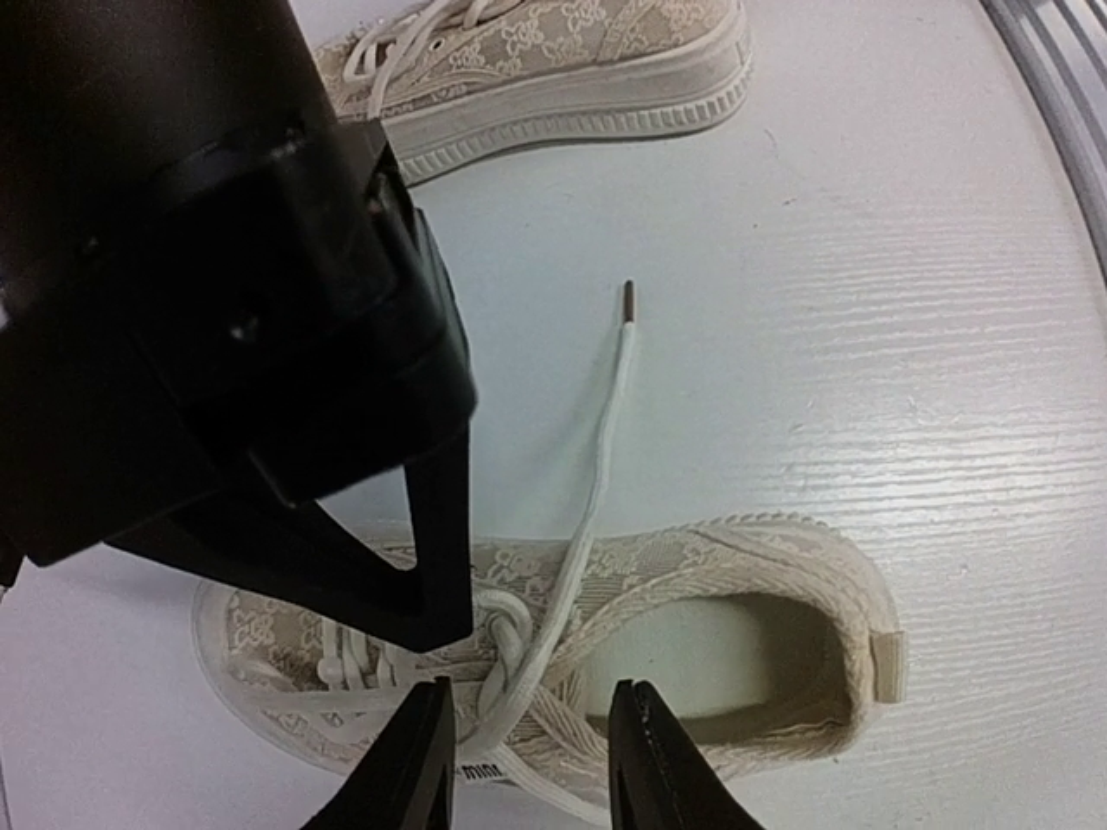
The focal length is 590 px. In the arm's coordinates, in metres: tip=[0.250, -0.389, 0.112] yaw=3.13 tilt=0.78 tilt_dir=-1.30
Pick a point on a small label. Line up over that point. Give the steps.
Small label: pixel (474, 773)
Going straight down, the gripper lands at: (582, 672)
Error right in the picture ≈ -0.031 m
Error up in the picture ≈ -0.031 m
Picture right, in the arm's axes = (cos(yaw), sin(yaw)) = (cos(3.13), sin(3.13)) = (-1.000, 0.012)
Picture up, in the arm's axes = (-sin(yaw), cos(yaw)) = (-0.012, -1.000)
Move = error right × picture right + error up × picture up = -0.031 × (-1.000, 0.012) + (-0.031) × (-0.012, -1.000) = (0.031, 0.031) m
Target = tip + move = (0.250, -0.389) + (0.031, 0.031) = (0.281, -0.358) m
Distance to move = √(0.031² + 0.031²) = 0.044 m
Already lined up (within 0.02 m)? 0.044 ≥ 0.02, so no
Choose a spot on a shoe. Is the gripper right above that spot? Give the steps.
Shoe: pixel (758, 621)
Going straight down, the gripper lands at: (582, 672)
Error right in the picture ≈ 0.043 m
Error up in the picture ≈ 0.007 m
Picture right, in the arm's axes = (cos(yaw), sin(yaw)) = (cos(3.13), sin(3.13)) = (-1.000, 0.012)
Picture up, in the arm's axes = (-sin(yaw), cos(yaw)) = (-0.012, -1.000)
Move = error right × picture right + error up × picture up = 0.043 × (-1.000, 0.012) + 0.007 × (-0.012, -1.000) = (-0.043, -0.006) m
Target = tip + move = (0.250, -0.389) + (-0.043, -0.006) = (0.207, -0.395) m
Distance to move = √((-0.043)² + (-0.006)²) = 0.043 m
Lined up (within 0.02 m)? 0.043 ≥ 0.02, so no
